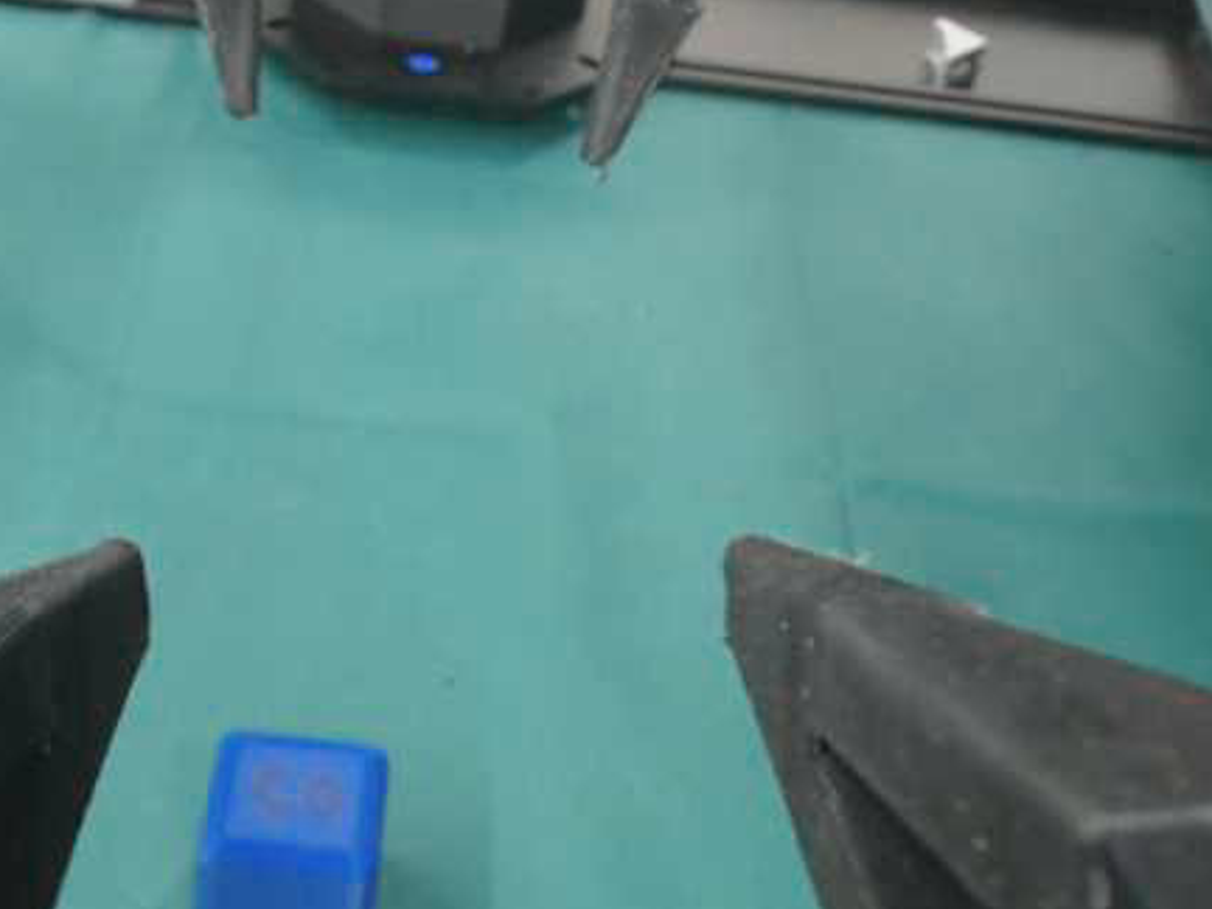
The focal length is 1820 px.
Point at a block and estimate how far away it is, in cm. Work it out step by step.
Pixel: (293, 851)
Edge pixels: (199, 842), (381, 860)
Span in the image = sqrt((381 - 199)^2 + (860 - 842)^2) = 183 px
Actual span: about 4.0 cm
Distance from the camera = focal length * actual span / span in the image = 1820 * 4.0 / 183 = 39.8 cm
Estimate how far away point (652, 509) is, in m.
0.566
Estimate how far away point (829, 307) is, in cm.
65.7
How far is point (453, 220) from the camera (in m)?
0.666
